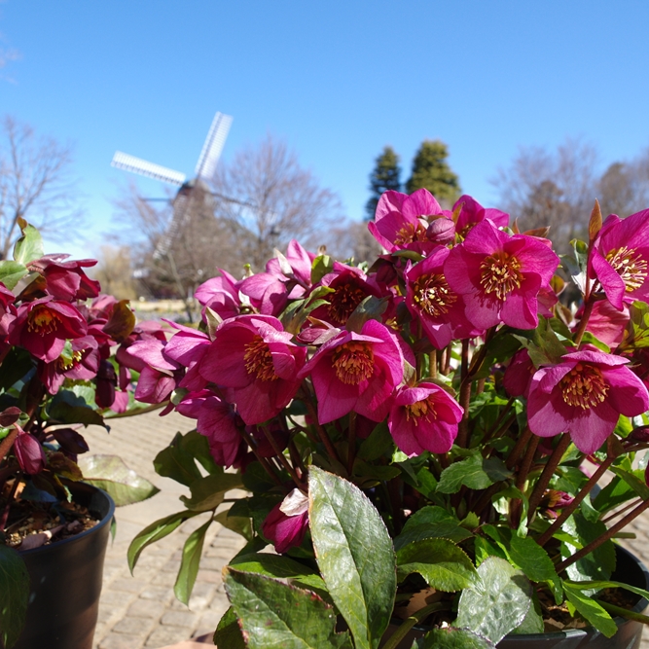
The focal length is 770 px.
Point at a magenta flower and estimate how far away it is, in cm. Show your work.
Position in the image: (585, 398)
Endpoints: (528, 411), (644, 385)
Apparent size = √((644 − 528)² + (411 − 385)²) = 119 px
True size ≈ 7.4 cm
Distance from the camera = focal length × true size ÷ apparent size = 770 × 7.4 ÷ 119 = 47.9 cm
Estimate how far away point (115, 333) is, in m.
0.545
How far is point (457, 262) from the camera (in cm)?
48.7
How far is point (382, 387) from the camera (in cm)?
48.7
